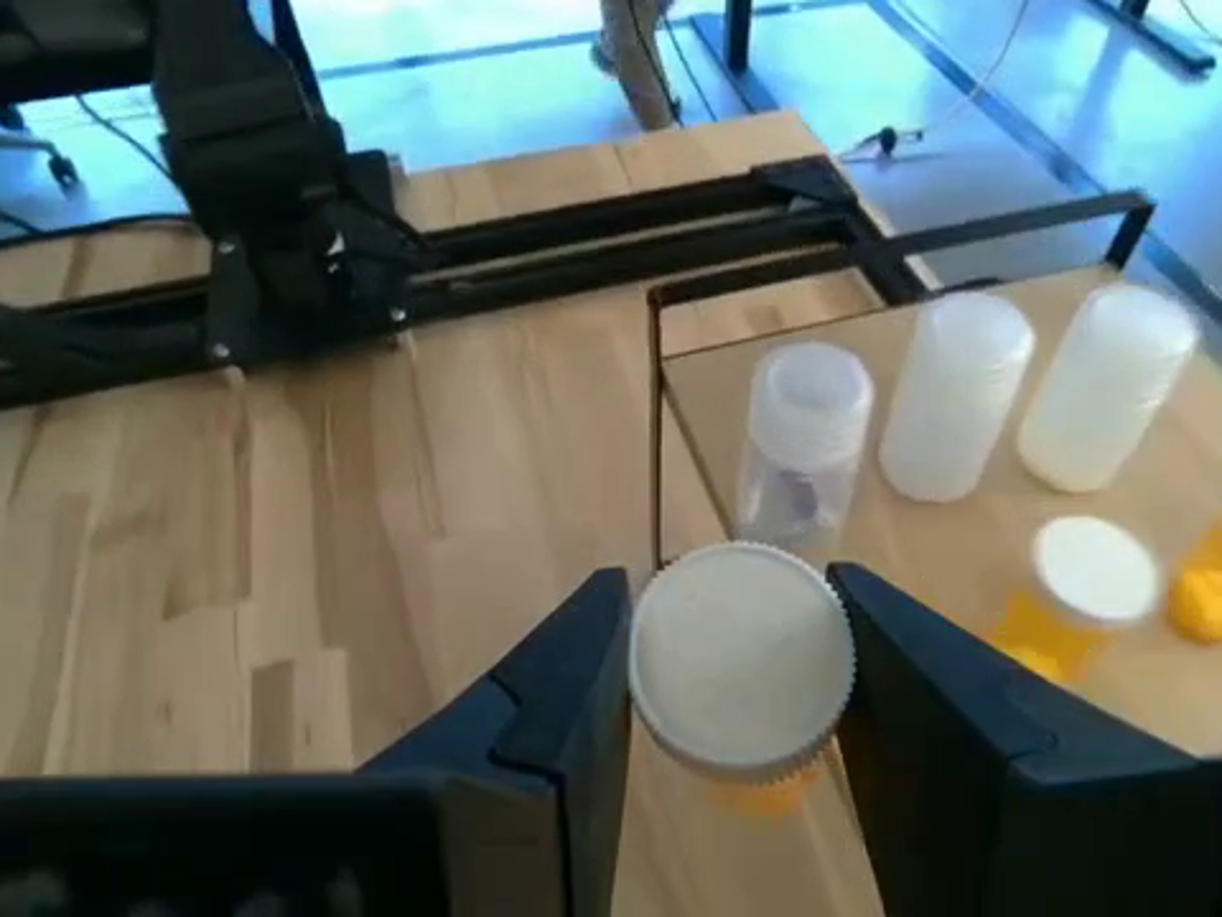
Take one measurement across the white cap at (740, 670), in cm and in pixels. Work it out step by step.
Real size ≈ 2.6 cm
Edge pixels: (740, 543), (740, 778)
Size in the image = 778 - 543 = 235 px
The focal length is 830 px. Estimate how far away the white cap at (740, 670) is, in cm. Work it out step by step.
Distance = focal length · real size / size in the image = 830 · 2.6 / 235 = 9.2 cm
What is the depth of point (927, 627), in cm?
8.5
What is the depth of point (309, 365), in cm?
51.4
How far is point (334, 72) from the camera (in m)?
2.520
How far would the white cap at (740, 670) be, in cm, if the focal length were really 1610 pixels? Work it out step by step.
Distance = focal length · real size / size in the image = 1610 · 2.6 / 235 = 17.8 cm
